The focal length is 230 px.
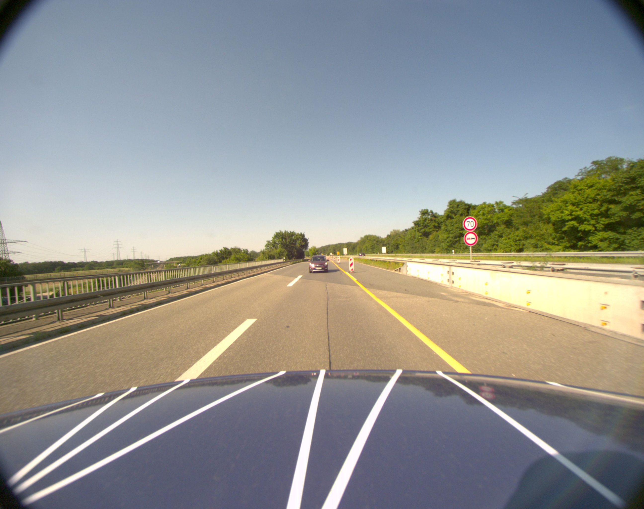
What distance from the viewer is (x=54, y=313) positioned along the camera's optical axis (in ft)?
17.4

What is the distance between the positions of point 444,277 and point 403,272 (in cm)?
619

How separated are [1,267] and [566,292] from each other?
109 metres

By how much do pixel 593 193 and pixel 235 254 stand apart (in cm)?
7519

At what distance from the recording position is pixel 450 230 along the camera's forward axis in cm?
3925

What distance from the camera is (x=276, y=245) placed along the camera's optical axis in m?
57.3

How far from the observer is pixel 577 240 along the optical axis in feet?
72.2

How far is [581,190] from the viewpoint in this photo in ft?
71.2

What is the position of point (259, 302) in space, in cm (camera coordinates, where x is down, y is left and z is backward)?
(166, 231, -818)

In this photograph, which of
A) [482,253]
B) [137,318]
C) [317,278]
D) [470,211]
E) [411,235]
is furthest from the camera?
[411,235]

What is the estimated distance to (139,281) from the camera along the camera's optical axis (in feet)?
30.7

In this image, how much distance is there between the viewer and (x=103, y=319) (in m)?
6.41

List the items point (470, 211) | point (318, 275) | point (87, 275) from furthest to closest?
1. point (87, 275)
2. point (470, 211)
3. point (318, 275)

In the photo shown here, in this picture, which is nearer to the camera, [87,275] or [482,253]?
[482,253]

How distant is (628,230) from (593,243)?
11.0 ft

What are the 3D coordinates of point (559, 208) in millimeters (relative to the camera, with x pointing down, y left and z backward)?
(-4544, -22158, -21232)

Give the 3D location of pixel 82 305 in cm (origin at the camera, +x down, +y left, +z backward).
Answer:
(127, 630, -591)

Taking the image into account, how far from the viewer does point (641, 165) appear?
668 inches

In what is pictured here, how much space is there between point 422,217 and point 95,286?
54780 millimetres

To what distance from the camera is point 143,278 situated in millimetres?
9545

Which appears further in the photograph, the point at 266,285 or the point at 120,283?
the point at 266,285

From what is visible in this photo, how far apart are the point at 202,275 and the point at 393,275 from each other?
1246 centimetres

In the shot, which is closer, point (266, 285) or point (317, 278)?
point (266, 285)
